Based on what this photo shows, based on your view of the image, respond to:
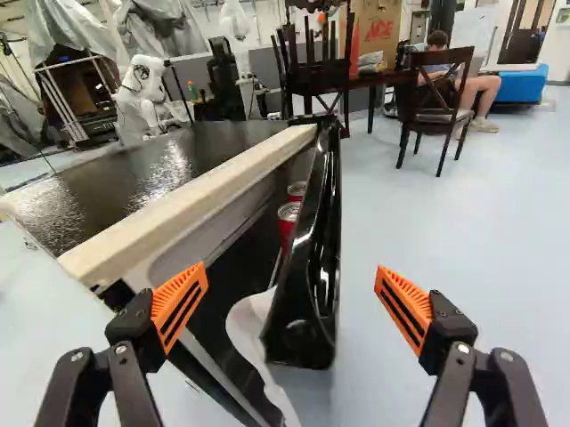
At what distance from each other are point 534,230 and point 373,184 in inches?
40.25

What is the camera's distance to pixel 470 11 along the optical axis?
4.82m

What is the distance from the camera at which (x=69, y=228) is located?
204 mm

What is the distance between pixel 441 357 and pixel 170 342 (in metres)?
0.15

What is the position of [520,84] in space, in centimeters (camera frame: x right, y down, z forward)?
(303.6, -185.5, 272.7)

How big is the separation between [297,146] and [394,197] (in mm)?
1444

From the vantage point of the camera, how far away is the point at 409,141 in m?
2.54

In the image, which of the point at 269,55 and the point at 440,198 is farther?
the point at 269,55

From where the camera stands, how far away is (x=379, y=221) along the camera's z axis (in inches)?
55.46

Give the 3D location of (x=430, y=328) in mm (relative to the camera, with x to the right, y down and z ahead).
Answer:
(72, 57, 112)

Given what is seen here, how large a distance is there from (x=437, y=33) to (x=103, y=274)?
368.8 centimetres

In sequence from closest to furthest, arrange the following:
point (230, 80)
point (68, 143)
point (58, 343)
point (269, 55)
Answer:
point (58, 343) → point (230, 80) → point (269, 55) → point (68, 143)

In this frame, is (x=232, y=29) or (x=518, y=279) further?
(x=232, y=29)

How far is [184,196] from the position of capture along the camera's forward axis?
22.8 centimetres

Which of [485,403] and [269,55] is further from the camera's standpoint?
[269,55]

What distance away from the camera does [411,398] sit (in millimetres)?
647

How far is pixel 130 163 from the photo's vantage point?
348mm

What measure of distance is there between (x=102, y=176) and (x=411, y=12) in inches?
418.71

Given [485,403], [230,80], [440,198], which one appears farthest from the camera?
[230,80]

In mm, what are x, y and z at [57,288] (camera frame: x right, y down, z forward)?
(-1428, 403, 1238)

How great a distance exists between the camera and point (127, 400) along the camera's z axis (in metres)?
0.08

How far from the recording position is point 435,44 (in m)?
2.50

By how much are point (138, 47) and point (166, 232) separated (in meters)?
3.92
